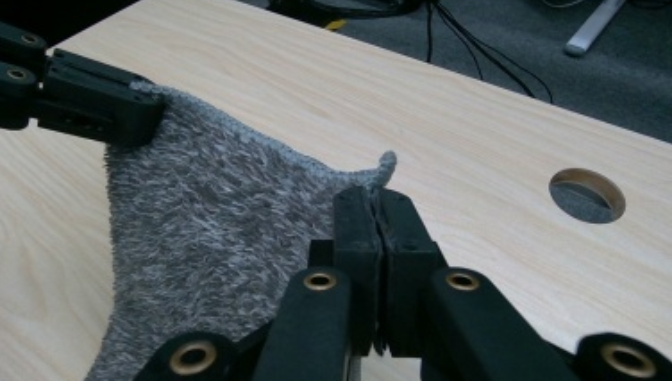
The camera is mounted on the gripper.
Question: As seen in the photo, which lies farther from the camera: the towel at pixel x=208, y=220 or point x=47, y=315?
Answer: point x=47, y=315

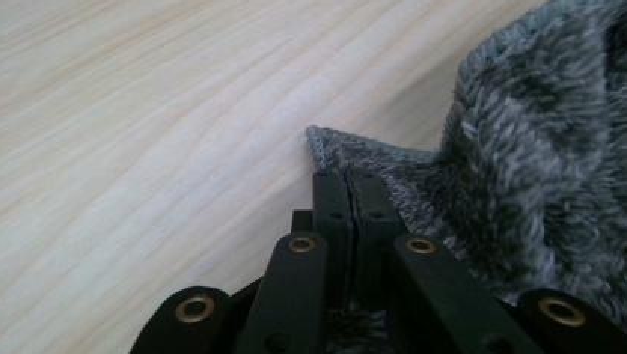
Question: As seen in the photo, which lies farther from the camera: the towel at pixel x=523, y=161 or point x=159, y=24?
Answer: point x=159, y=24

